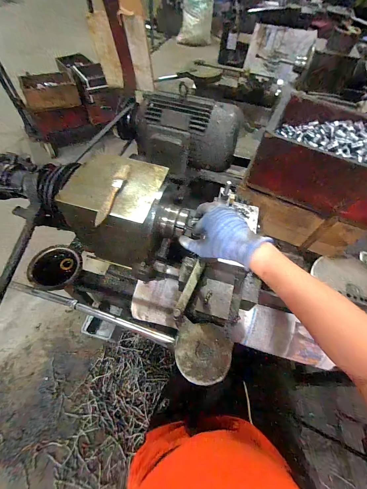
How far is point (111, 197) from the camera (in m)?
0.404
